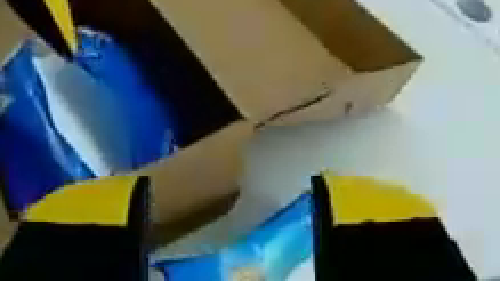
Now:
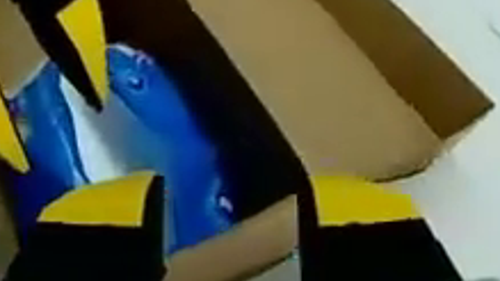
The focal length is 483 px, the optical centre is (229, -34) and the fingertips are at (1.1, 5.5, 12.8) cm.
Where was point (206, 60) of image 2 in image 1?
[154, 31]
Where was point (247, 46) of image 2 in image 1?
[194, 25]
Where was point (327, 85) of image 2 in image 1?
[261, 46]
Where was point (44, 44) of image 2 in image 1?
[11, 1]
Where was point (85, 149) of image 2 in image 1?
[57, 115]
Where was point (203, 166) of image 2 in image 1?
[156, 119]
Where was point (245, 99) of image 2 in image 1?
[186, 57]
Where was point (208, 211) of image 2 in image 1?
[163, 155]
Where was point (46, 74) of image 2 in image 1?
[22, 53]
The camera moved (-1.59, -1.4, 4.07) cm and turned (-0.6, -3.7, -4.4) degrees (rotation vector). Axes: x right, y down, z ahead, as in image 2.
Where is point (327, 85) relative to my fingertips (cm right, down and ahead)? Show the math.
In image 1: (261, 46)
Lens distortion: small
With the camera's turn undone = (261, 46) rotated by (0.6, 3.7, 4.4) degrees = (286, 45)
Disparity in x = 286 - 327 = -41 px
Pixels from centre = 286 - 229 = 57 px
Depth = (focal length × move right - pixels from centre × move ahead) / disparity = (483 × (-1.59) - 57 × 4.07) / (-41) = (-767.97 - 231.99) / (-41) = -999.96 / (-41) = 24.4 cm
Right of the camera ≈ 5.2 cm
Down from the camera ≈ 6.2 cm
Offset = (right, down, depth) - fingertips = (5.2, 6.2, 24.4) - (1.1, 5.5, 12.8) = (4.1, 0.7, 11.6) cm
Between the fingers? no
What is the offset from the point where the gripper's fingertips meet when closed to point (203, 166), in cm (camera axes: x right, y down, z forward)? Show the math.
In image 1: (156, 119)
Lens distortion: too large to triangulate
Depth ≈ 19.4 cm
Right of the camera ≈ -1.1 cm
Down from the camera ≈ 8.6 cm
Offset = (right, down, depth) - fingertips = (-1.1, 8.6, 19.4) - (1.1, 5.5, 12.8) = (-2.2, 3.1, 6.6) cm
Between the fingers? no
